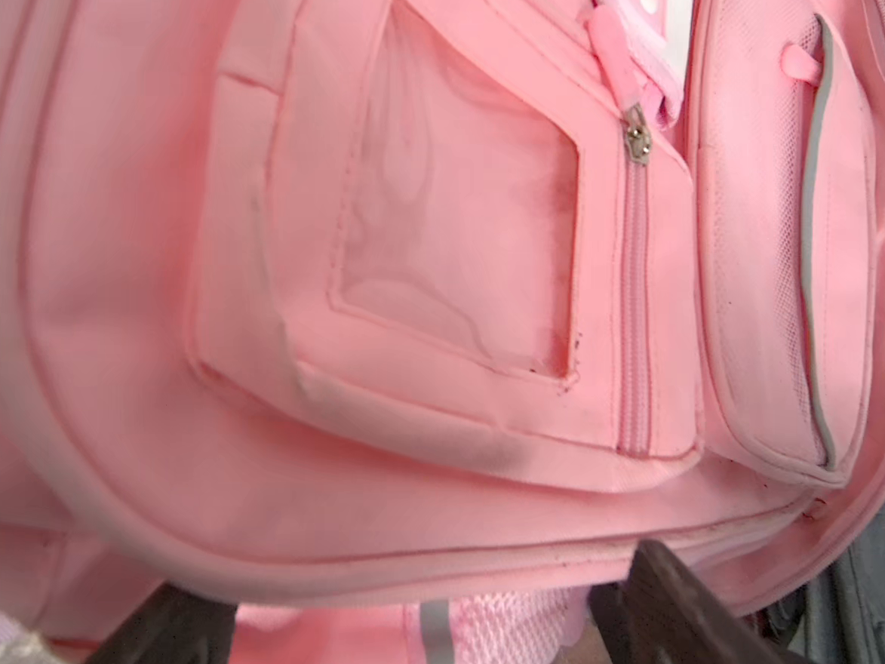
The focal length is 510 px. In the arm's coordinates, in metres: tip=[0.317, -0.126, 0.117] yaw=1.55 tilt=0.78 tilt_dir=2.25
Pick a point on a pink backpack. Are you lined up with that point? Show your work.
Pink backpack: pixel (413, 278)
Where the gripper would land if lowered vertically: (432, 567)
Gap right in the picture ≈ 0.005 m, after correcting for the viewing angle (in raw pixels, the point is left of the landing spot)
Gap up in the picture ≈ 0.051 m
Picture right, in the arm's axes = (cos(yaw), sin(yaw)) = (cos(1.55), sin(1.55)) = (0.021, 1.000)
Picture up, in the arm's axes = (-sin(yaw), cos(yaw)) = (-1.000, 0.021)
Move = gap right · picture right + gap up · picture up = 0.005 · (0.021, 1.000) + 0.051 · (-1.000, 0.021) = (-0.051, 0.006) m
Target = tip + move = (0.317, -0.126) + (-0.051, 0.006) = (0.266, -0.120) m
Length of the move = √((-0.051)² + 0.006²) = 0.051 m
Lined up (within 0.02 m)? 0.051 ≥ 0.02, so no
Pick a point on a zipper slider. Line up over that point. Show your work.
Zipper slider: pixel (603, 26)
Where the gripper would land if lowered vertically: (432, 567)
Gap right in the picture ≈ 0.075 m
Gap up in the picture ≈ 0.121 m
Picture right, in the arm's axes = (cos(yaw), sin(yaw)) = (cos(1.55), sin(1.55)) = (0.021, 1.000)
Picture up, in the arm's axes = (-sin(yaw), cos(yaw)) = (-1.000, 0.021)
Move = gap right · picture right + gap up · picture up = 0.075 · (0.021, 1.000) + 0.121 · (-1.000, 0.021) = (-0.119, 0.078) m
Target = tip + move = (0.317, -0.126) + (-0.119, 0.078) = (0.198, -0.048) m
Length of the move = √((-0.119)² + 0.078²) = 0.142 m
Lined up before the move (within 0.02 m)? 0.142 ≥ 0.02, so no
